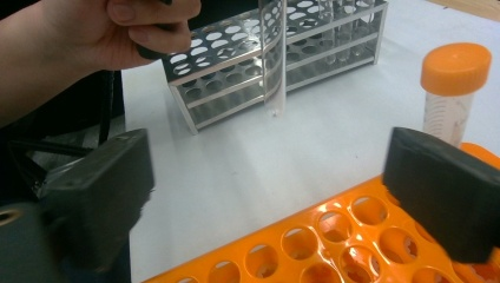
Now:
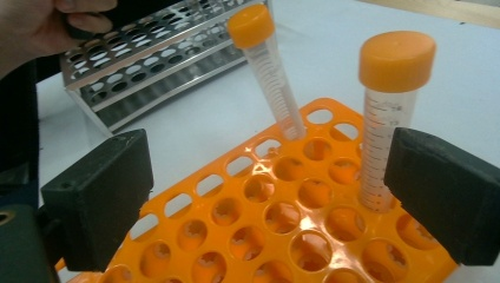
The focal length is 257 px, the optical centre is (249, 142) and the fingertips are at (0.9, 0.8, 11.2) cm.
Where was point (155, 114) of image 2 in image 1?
[242, 118]
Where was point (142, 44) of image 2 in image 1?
[243, 45]
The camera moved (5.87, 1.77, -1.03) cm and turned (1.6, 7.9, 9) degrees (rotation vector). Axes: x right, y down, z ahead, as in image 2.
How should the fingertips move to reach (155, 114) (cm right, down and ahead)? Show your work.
In image 1: (242, 118)
Lens distortion: small
Without the rotation = (242, 118) rotated by (-1.6, -7.9, -9) degrees = (203, 129)
Disparity in x = 203 − 155 = 48 px
Pixels from centre = 203 − 249 = -46 px
Depth = (focal length × move right − pixels from centre × move ahead) ÷ disparity = (257 × 5.87 − (-46) × (-1.03)) ÷ 48 = (1508.59 − 47.38) ÷ 48 = 1461.21 ÷ 48 = 30.4 cm
Right of the camera = (x − centre x) × depth ÷ focal length = (155 − 249) × 30.4 ÷ 257 = -11.1 cm
Down from the camera = (y − centre y) × depth ÷ focal length = (114 − 142) × 30.4 ÷ 257 = -3.3 cm
Offset = (right, down, depth) − fingertips = (-11.1, -3.3, 30.4) − (0.9, 0.8, 11.2) = (-12.0, -4.1, 19.2) cm
Between the fingers? no
